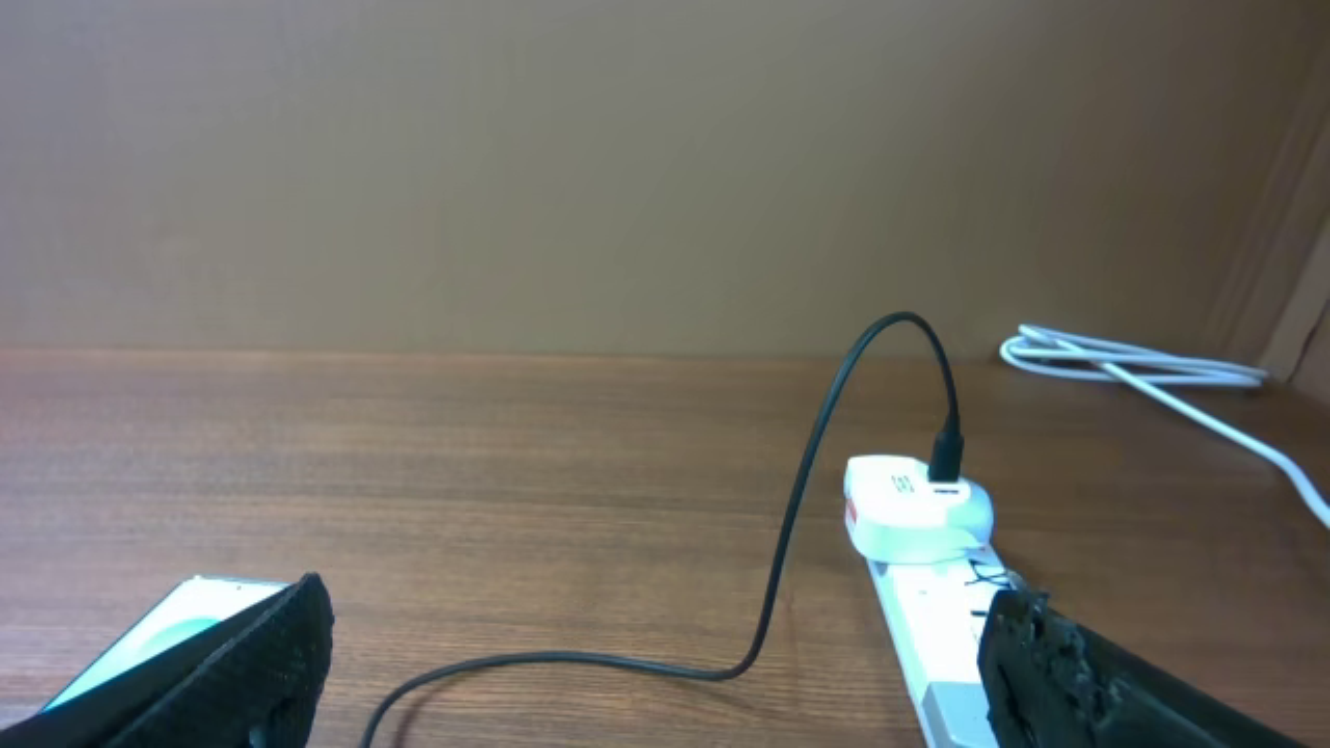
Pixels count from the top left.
Is the phone to the right of the white adapter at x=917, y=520 or to the left of it, in the image?
Answer: Left
Is the white adapter wider than 0.16 meters in width?
Answer: Nope
